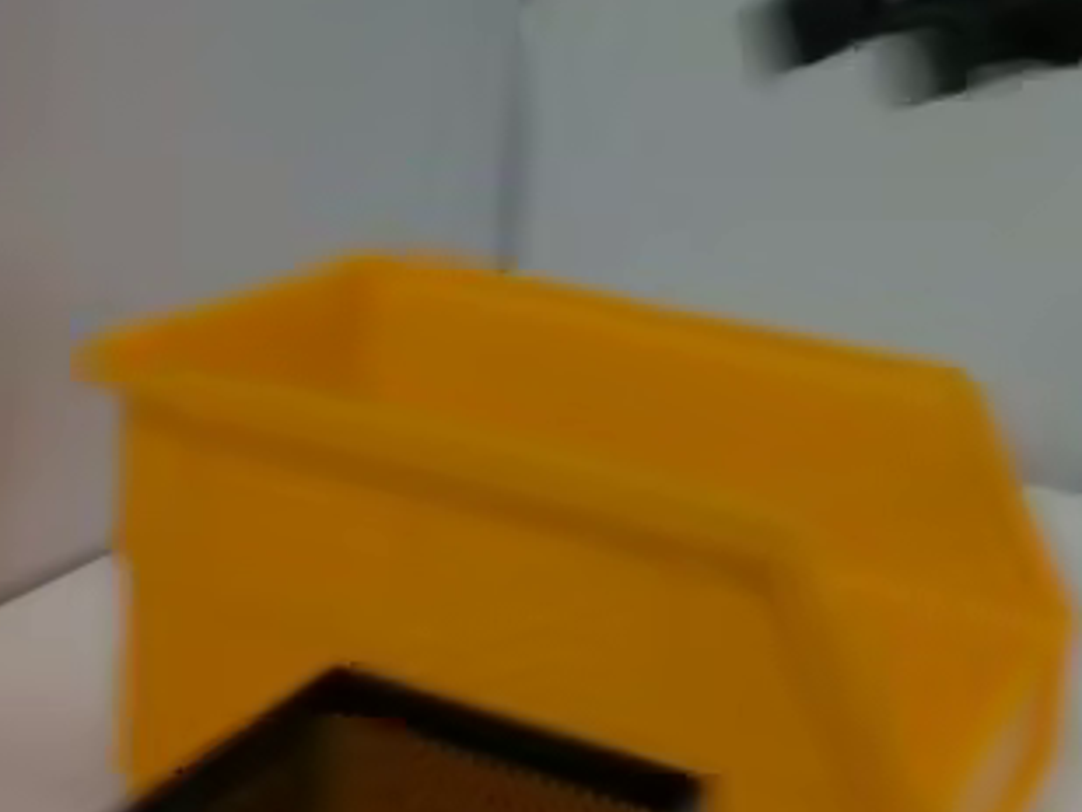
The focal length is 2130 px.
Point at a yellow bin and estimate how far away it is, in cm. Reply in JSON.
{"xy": [726, 554], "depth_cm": 44.7}
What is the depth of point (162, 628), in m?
0.52
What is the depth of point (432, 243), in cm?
88.1
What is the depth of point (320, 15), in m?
0.77
